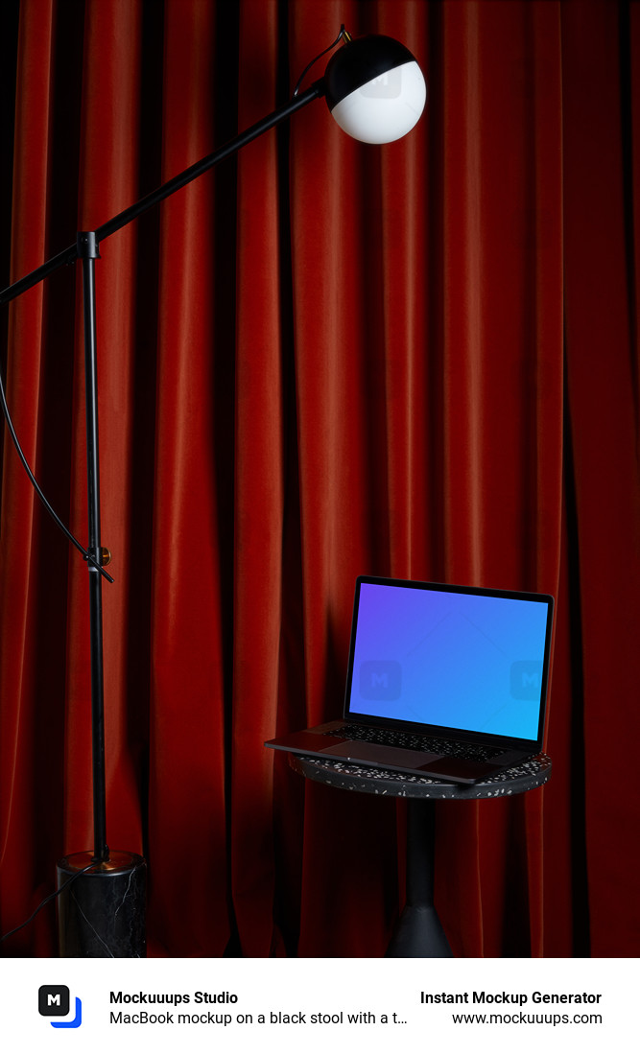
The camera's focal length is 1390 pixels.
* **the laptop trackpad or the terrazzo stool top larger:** the terrazzo stool top
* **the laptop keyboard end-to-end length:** 0.3 m
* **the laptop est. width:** 0.4 m
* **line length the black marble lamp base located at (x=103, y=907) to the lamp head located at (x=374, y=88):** 1.3 m
